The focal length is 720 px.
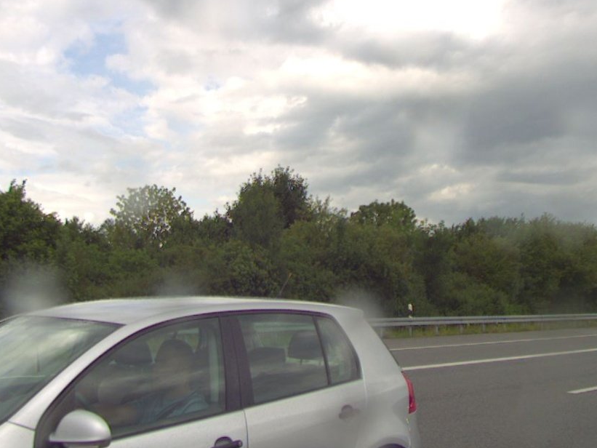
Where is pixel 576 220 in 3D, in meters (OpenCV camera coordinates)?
(23.15, -0.05, 64.57)

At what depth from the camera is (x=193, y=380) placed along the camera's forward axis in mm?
4312

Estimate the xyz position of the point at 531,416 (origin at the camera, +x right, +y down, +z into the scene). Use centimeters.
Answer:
(289, 233, 928)

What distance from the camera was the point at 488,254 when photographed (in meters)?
58.2

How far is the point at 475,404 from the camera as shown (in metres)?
10.2

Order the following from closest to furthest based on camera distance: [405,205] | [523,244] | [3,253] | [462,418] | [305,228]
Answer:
1. [462,418]
2. [3,253]
3. [305,228]
4. [523,244]
5. [405,205]

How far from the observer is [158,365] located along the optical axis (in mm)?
4393

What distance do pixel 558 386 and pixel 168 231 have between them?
43.2 meters

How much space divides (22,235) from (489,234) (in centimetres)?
3781

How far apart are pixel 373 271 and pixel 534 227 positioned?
24237mm

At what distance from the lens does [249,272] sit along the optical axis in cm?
3558

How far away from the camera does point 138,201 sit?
5353cm

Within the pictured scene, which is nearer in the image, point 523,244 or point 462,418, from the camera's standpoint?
point 462,418

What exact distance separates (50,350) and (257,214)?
34.1m

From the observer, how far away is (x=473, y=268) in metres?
58.6

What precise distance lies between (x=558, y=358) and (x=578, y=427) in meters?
9.90

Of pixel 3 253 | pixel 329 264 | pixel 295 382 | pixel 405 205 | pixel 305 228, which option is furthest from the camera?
pixel 405 205

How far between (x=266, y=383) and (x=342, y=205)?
37.0 meters

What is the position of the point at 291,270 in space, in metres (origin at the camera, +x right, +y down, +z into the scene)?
(-0.43, 2.34, 37.63)

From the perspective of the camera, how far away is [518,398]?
10.9 metres

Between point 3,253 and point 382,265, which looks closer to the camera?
point 3,253

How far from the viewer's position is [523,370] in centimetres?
1503
